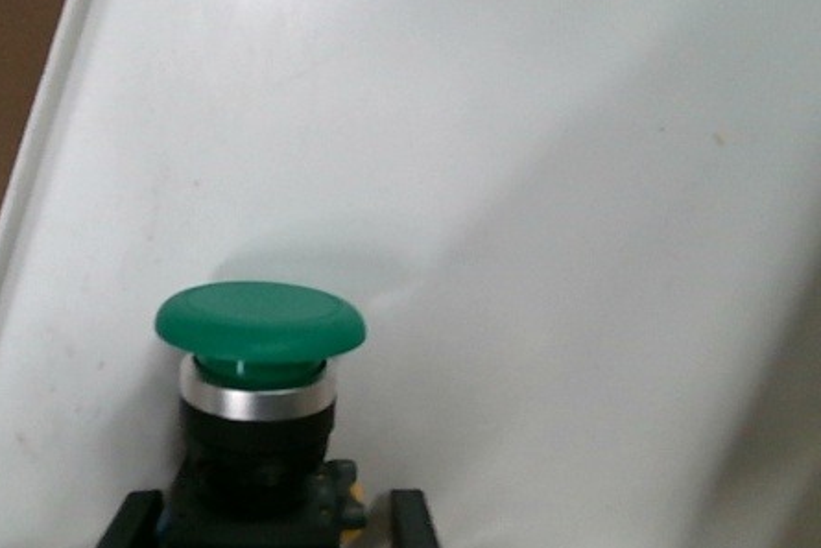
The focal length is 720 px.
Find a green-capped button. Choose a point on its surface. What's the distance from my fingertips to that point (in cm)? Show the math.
Where the fingertips would meet: pixel (276, 528), depth ≈ 16.4 cm
Green-capped button: pixel (255, 334), depth ≈ 11.8 cm
Forward = object depth − fingertip depth = 11.8 − 16.4 = -4.6 cm
Right of the fingertips ≈ 0.0 cm
Down from the fingertips ≈ -4.9 cm
Total distance = √(forward² + right² + down²) = √((-4.6)² + 0.0² + (-4.9)²) = 6.7 cm
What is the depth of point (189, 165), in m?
0.142
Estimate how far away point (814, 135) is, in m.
0.150
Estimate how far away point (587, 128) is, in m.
0.147
